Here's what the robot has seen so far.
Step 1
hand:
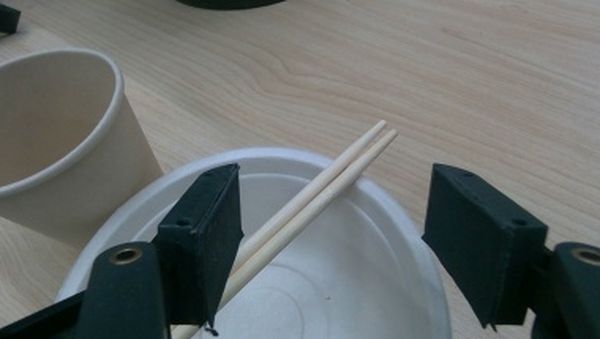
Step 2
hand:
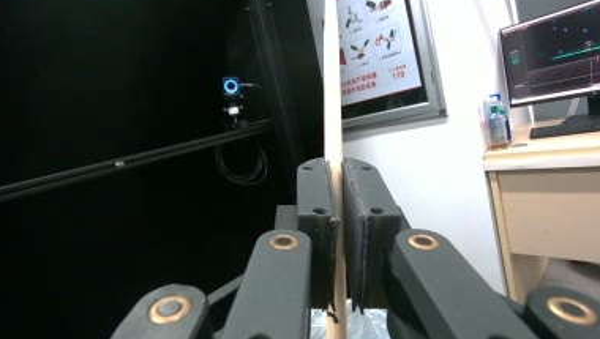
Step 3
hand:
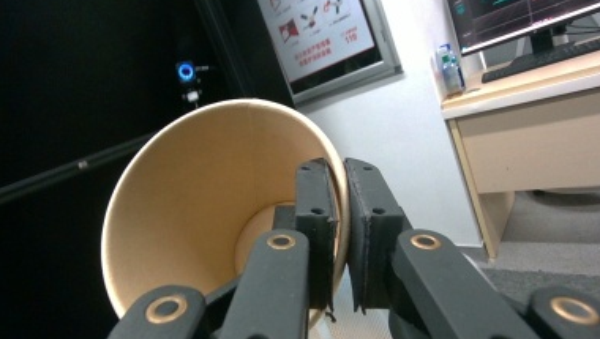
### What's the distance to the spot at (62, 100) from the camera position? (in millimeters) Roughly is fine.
Its depth is about 1121 millimetres.

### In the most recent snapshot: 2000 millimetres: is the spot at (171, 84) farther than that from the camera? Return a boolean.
False

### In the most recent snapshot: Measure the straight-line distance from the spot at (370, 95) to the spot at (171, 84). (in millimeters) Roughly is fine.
They're about 835 millimetres apart.

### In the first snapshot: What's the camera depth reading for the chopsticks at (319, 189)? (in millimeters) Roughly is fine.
Depth: 143 millimetres.

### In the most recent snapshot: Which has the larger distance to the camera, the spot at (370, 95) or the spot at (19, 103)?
Farther: the spot at (370, 95)

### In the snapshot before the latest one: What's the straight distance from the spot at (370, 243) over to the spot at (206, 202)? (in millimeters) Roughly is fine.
Roughly 1388 millimetres in a straight line.

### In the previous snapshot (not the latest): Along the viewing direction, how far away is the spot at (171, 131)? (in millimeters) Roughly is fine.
Estimated at 1299 millimetres.

